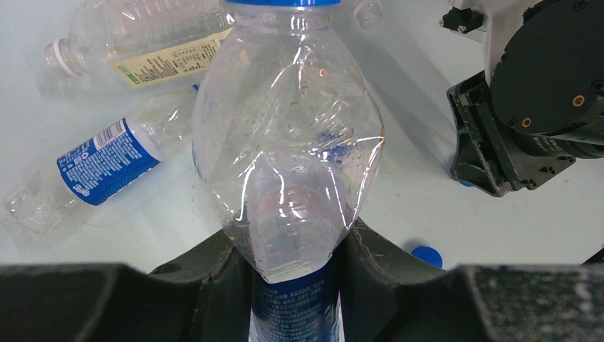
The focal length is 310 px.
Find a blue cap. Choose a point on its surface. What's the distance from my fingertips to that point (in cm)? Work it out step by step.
Where the fingertips would meet: at (299, 208), depth ≈ 14.9 cm
Blue cap: at (422, 249), depth ≈ 31.1 cm
Ahead = object depth − fingertip depth = 31.1 − 14.9 = 16.2 cm
Right of the fingertips ≈ 12.3 cm
Down from the fingertips ≈ 6.2 cm
Distance = √(ahead² + right² + down²) = √(16.2² + 12.3² + 6.2²) = 21.3 cm
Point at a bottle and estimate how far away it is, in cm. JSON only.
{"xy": [288, 126], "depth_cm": 8.3}
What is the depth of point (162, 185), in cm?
34.0
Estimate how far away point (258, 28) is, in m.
0.075
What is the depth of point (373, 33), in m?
0.382
